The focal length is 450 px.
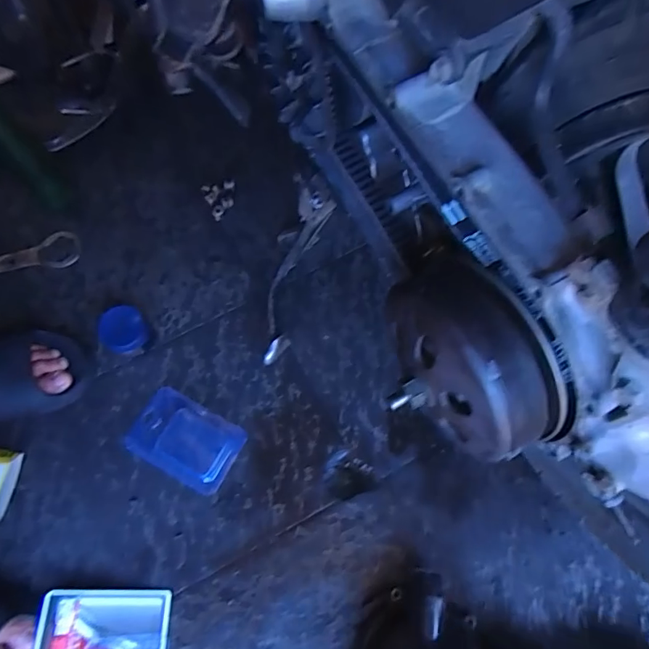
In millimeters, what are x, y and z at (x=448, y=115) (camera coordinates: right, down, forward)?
(71, -119, 277)

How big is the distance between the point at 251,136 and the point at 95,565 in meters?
0.661

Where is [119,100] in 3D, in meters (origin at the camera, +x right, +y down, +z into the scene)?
(-0.327, -0.350, 0.755)

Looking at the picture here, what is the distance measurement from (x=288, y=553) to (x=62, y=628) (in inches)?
10.05

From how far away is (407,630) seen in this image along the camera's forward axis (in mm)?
433

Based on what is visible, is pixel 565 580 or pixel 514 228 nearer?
pixel 514 228

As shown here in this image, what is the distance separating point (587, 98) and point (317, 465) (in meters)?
0.437

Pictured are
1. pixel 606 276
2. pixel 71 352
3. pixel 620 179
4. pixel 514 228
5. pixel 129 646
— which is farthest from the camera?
pixel 71 352

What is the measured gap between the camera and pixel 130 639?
45.7 cm

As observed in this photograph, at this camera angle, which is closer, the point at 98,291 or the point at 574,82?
the point at 574,82

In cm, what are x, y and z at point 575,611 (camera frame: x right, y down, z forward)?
(27.9, 32.0, 47.6)

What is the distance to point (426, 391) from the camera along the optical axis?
0.290 m

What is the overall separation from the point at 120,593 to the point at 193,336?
1.063 feet

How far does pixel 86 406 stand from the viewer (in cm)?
57.7

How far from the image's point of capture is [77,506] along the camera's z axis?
529 millimetres

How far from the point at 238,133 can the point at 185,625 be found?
70.8cm

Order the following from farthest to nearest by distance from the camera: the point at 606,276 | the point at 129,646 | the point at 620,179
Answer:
the point at 129,646 > the point at 620,179 > the point at 606,276

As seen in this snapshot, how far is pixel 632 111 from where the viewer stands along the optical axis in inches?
9.77

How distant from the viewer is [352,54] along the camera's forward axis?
28.5 cm

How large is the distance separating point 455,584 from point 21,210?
0.780 meters

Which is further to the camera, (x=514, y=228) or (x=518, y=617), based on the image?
(x=518, y=617)

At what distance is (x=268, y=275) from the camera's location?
2.134ft

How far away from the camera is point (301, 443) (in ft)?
1.830
